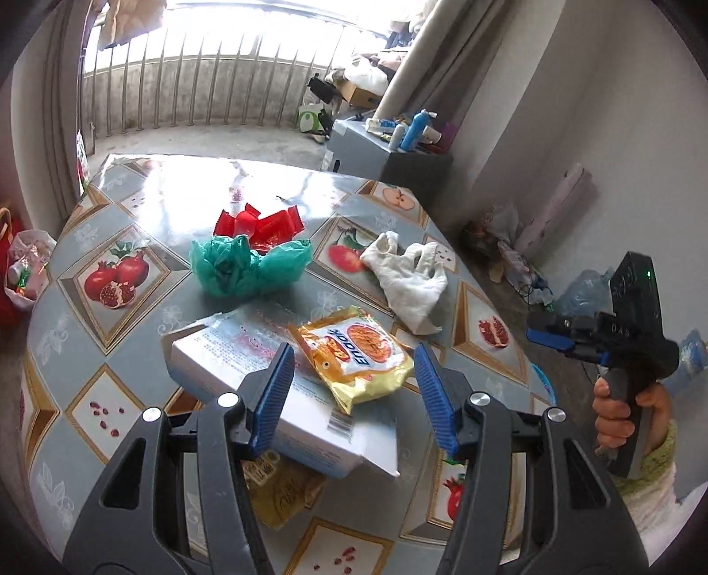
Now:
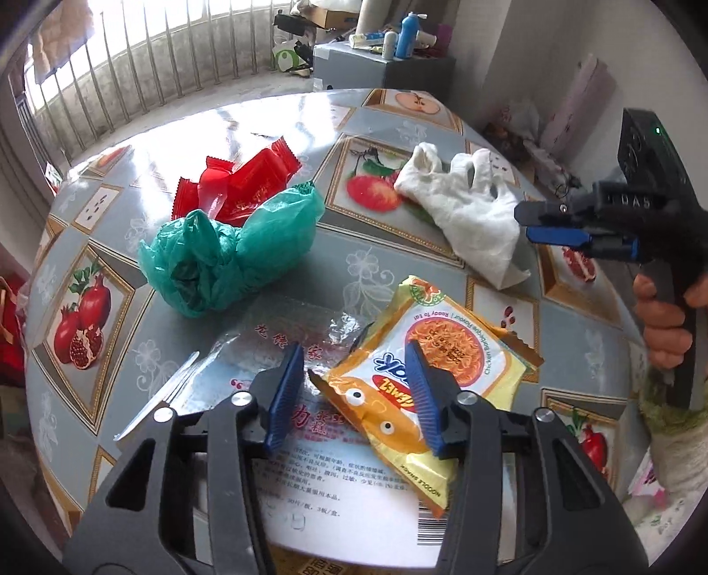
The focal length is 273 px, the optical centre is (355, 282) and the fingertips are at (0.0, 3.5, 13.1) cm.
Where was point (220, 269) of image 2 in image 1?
[247, 272]
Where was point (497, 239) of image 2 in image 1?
[418, 301]
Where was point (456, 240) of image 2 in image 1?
[391, 298]
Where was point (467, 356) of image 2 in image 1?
[381, 350]
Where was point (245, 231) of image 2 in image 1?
[266, 256]
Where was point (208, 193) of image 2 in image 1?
[241, 227]
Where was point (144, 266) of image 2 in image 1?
[194, 256]
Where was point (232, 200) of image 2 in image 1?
[256, 236]
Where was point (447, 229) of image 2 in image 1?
[386, 290]
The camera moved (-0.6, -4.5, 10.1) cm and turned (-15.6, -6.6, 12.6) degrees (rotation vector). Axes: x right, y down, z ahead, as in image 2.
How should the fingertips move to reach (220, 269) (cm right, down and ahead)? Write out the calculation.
Match in image 1: (247, 272)
Lens distortion: small
Corrected for the turn = (247, 272) rotated by (15.6, 6.6, -12.6) degrees = (271, 218)
Shift in x = 271 - 220 = 51 px
Pixels from centre = 271 - 355 = -84 px
Depth = (focal length * move right - pixels from centre * move ahead) / shift = (273 * (-0.6) - (-84) * 10.1) / 51 = (-163.8 - (-848.4)) / 51 = 684.6 / 51 = 13.4 cm
Right of the camera ≈ -7.3 cm
Down from the camera ≈ -0.7 cm
Offset = (right, down, depth) - fingertips = (-7.3, -0.7, 13.4) - (0.0, 3.5, 13.1) = (-7.3, -4.2, 0.3) cm
Between the fingers? no
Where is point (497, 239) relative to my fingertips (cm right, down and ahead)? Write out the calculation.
Match in image 1: (418, 301)
Lens distortion: too large to triangulate
Depth by eye ≈ 18.1 cm
Right of the camera ≈ 10.5 cm
Down from the camera ≈ -3.2 cm
Offset = (right, down, depth) - fingertips = (10.5, -3.2, 18.1) - (0.0, 3.5, 13.1) = (10.5, -6.7, 5.0) cm
Between the fingers? no
